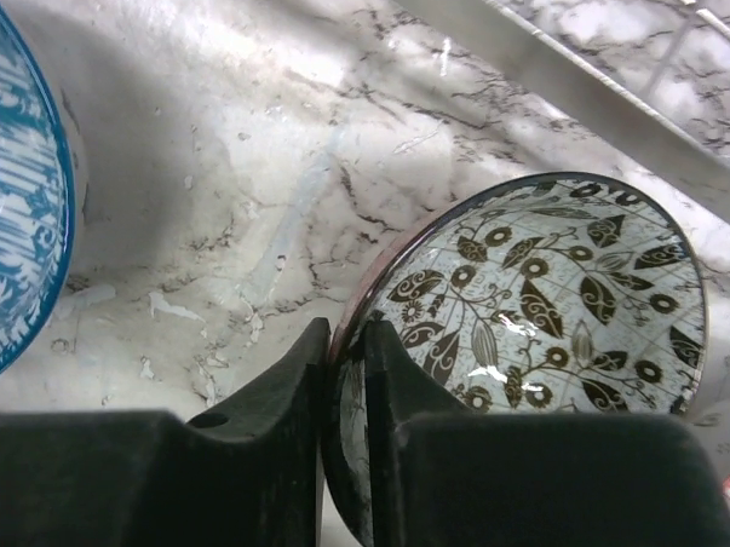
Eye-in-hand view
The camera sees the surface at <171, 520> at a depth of 3.5 centimeters.
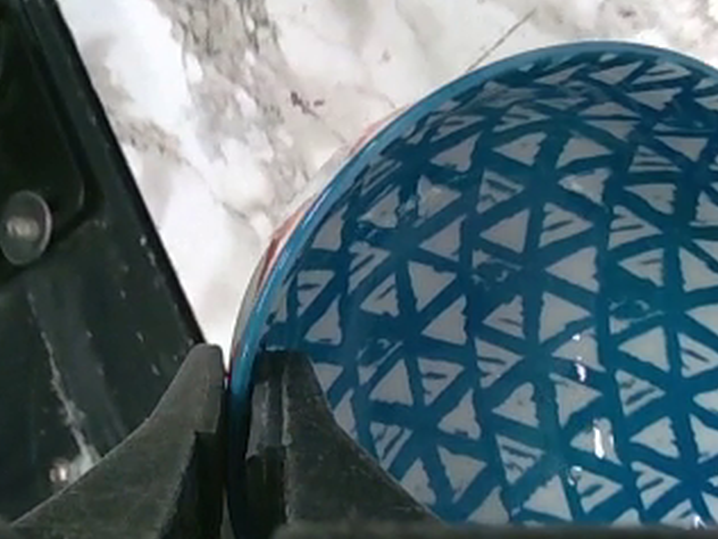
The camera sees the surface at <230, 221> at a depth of 31.8 centimeters.
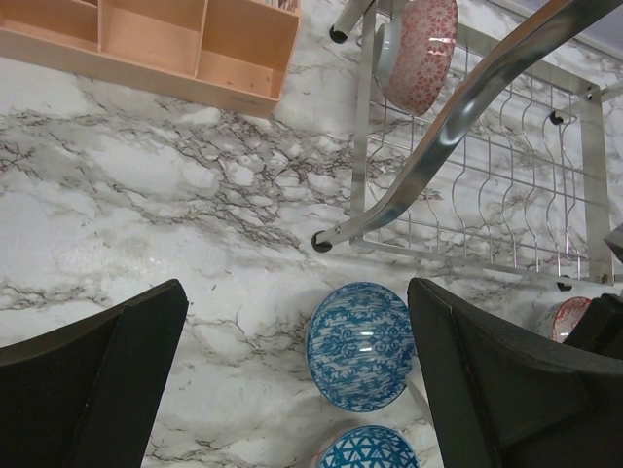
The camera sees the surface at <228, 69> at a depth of 40.6 centimeters.
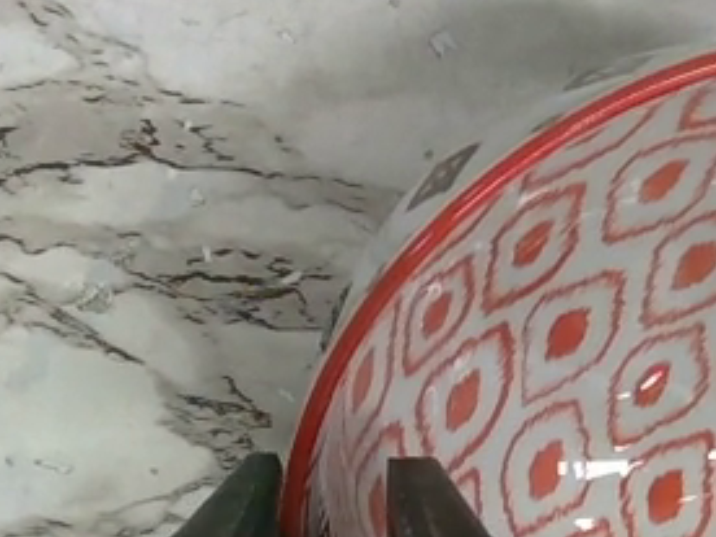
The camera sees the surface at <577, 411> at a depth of 17.8 centimeters.
